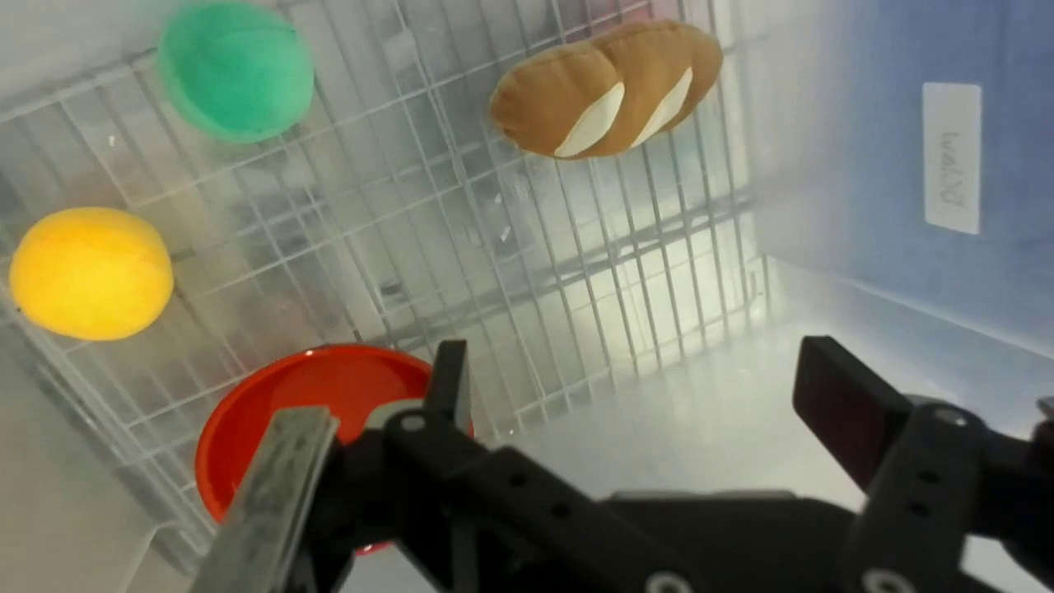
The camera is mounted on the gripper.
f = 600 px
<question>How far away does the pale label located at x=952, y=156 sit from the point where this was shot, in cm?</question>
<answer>27.7 cm.</answer>
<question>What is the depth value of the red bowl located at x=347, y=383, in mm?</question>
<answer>380 mm.</answer>
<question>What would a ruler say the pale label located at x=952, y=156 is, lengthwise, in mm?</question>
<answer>70 mm.</answer>
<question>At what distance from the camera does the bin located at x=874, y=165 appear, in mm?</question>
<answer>321 mm.</answer>
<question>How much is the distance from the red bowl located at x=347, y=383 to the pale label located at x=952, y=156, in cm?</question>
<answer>34.6 cm.</answer>
